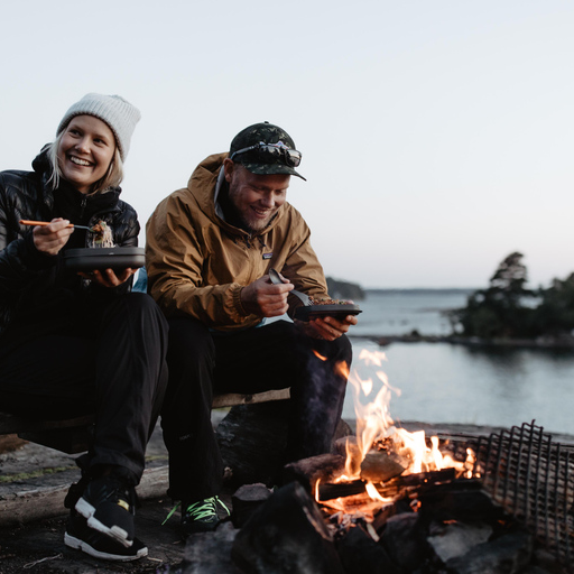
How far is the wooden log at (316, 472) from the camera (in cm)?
239.5
